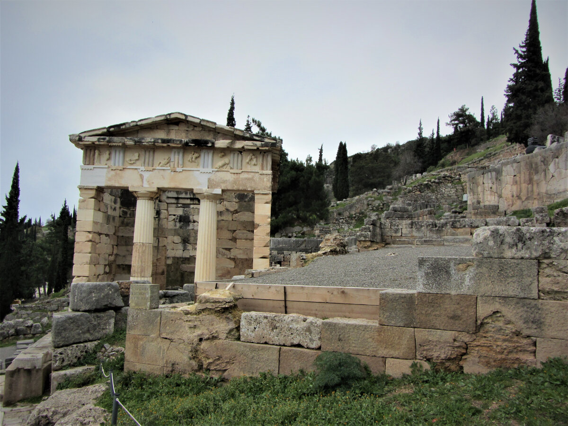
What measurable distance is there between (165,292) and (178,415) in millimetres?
5549

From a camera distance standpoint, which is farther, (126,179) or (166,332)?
(126,179)

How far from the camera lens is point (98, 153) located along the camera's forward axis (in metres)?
14.6

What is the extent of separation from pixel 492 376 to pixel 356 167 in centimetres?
5142

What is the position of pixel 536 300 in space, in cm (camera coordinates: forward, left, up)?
(489, -301, -105)

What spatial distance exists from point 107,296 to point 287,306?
4.58 metres

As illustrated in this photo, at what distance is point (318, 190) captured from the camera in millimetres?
28125

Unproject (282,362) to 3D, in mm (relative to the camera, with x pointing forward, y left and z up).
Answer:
(6051, 17, -2206)

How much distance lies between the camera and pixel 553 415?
375 cm

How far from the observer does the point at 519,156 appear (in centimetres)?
1731

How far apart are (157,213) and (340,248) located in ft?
25.5

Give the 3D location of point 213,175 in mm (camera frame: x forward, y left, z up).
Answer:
(14266, 2448, 1311)

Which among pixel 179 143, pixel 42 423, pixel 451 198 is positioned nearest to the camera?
pixel 42 423

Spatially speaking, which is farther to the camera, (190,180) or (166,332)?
(190,180)

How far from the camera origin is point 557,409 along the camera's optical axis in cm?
378

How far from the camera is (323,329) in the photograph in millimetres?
5852

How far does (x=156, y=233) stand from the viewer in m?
16.5

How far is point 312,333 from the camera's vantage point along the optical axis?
19.5 ft

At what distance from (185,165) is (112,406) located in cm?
1002

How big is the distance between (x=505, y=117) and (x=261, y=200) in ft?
97.7

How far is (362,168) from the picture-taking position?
179ft

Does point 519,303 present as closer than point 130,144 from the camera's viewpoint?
Yes

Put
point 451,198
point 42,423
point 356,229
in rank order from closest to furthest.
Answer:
point 42,423, point 356,229, point 451,198
